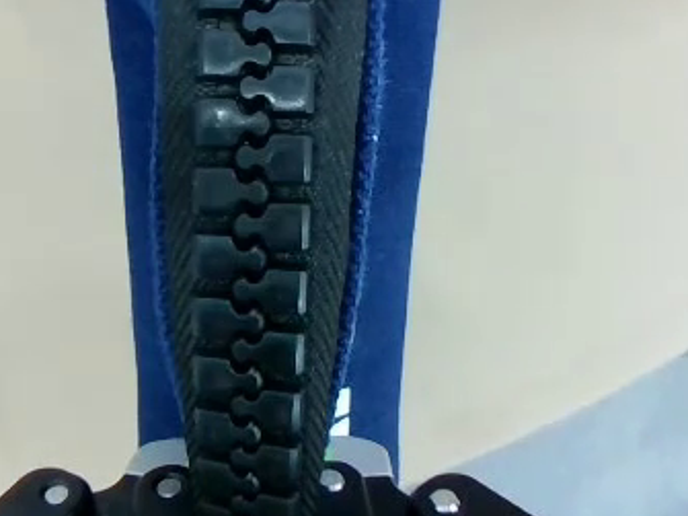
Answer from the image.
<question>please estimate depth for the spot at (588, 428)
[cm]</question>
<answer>169.5 cm.</answer>
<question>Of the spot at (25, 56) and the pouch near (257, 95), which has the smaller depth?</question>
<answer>The nearer one is the pouch near (257, 95).</answer>
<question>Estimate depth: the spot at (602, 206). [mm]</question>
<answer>About 430 mm from the camera.</answer>
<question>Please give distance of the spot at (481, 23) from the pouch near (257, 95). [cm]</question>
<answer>Straight line: 32.8 cm.</answer>
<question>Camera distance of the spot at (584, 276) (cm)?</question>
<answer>It's 44.2 cm away.</answer>
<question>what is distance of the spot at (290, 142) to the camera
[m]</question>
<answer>The spot at (290, 142) sits about 0.077 m away.</answer>
